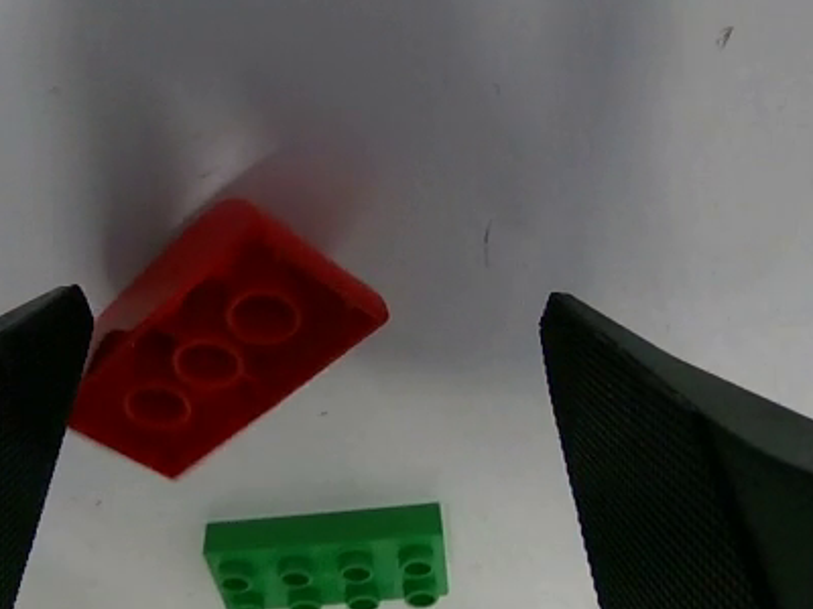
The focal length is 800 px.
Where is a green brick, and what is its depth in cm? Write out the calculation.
Location: (326, 559)
Endpoints: (211, 574), (444, 553)
Apparent size = sqrt((444 - 211)^2 + (574 - 553)^2) = 234 px
Actual size ≈ 6.1 cm
Distance = focal length * actual size / apparent size = 800 * 6.1 / 234 = 20.9 cm
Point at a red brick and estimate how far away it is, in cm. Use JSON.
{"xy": [228, 335], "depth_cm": 13.5}
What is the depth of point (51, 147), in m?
0.138
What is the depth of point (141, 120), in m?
0.135
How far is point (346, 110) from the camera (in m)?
0.134
